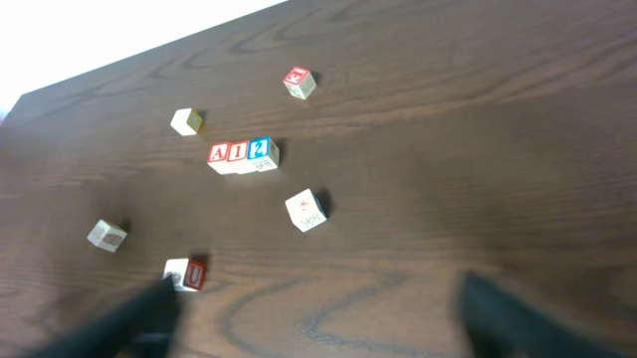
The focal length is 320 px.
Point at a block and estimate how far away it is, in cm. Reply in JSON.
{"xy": [106, 235], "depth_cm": 43.1}
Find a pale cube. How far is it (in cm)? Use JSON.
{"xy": [186, 120], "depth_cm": 49.0}
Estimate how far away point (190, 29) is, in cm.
70.3
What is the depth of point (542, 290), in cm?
25.4
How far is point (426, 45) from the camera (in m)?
0.427
